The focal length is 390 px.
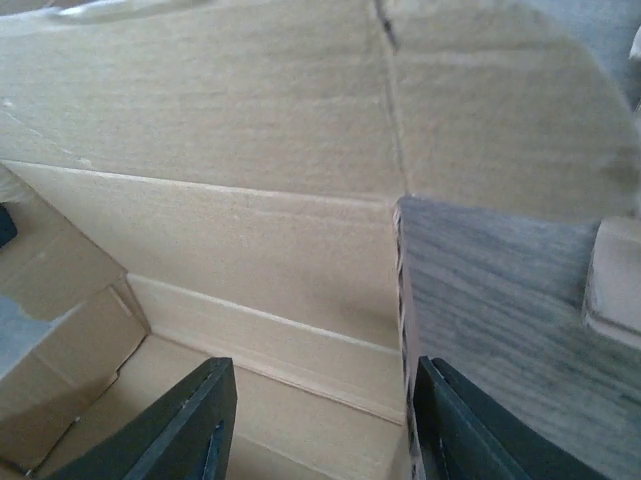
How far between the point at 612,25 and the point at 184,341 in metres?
0.346

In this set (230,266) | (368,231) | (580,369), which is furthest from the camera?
(580,369)

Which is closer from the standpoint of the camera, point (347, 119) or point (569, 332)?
point (347, 119)

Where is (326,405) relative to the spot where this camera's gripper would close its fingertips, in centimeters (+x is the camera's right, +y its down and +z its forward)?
(0.2, 4.8, 9.9)

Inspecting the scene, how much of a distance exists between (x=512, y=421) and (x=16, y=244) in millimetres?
207

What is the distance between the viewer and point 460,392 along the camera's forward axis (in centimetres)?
7.3

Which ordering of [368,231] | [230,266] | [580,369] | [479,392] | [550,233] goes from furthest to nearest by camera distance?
[550,233] > [580,369] > [230,266] > [368,231] > [479,392]

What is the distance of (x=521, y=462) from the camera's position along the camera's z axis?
2.07 inches

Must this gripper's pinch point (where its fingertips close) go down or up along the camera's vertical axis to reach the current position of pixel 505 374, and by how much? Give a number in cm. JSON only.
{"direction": "down", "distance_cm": 3.0}

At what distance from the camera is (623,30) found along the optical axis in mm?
256

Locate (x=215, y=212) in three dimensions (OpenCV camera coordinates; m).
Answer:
(-0.035, -0.009, 0.132)

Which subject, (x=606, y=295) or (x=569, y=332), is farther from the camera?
(x=569, y=332)

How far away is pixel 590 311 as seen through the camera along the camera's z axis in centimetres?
15.9

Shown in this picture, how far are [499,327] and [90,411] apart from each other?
0.229 meters

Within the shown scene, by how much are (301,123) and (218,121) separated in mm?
24

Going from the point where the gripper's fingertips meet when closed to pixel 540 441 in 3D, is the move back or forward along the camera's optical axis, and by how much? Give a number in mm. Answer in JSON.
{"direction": "back", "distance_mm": 38}

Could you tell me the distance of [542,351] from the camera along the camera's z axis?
186mm

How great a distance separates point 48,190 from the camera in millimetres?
168

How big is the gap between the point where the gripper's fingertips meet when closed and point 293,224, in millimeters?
46

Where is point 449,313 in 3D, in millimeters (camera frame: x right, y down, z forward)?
(69, 39, 207)

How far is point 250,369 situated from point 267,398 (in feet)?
0.060

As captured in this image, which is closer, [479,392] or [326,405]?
[479,392]

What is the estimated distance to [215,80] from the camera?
8.7cm

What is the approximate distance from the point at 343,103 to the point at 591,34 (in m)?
0.282

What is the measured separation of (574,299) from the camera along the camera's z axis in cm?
19.2

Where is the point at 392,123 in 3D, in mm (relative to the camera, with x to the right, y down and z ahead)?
(14, -23, 77)

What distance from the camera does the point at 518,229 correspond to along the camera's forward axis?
0.710 ft
